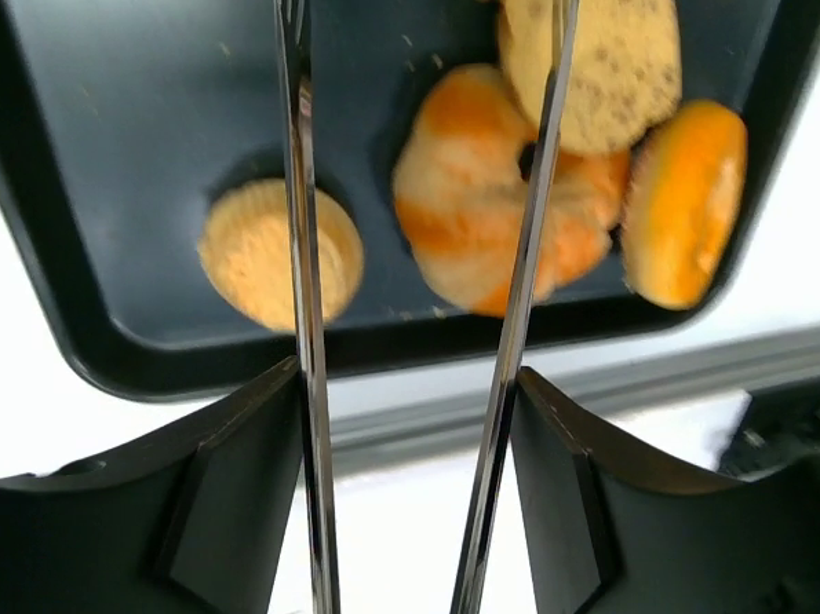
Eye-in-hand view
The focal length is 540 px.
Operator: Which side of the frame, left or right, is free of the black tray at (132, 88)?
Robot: right
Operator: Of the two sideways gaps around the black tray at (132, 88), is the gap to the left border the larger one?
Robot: no
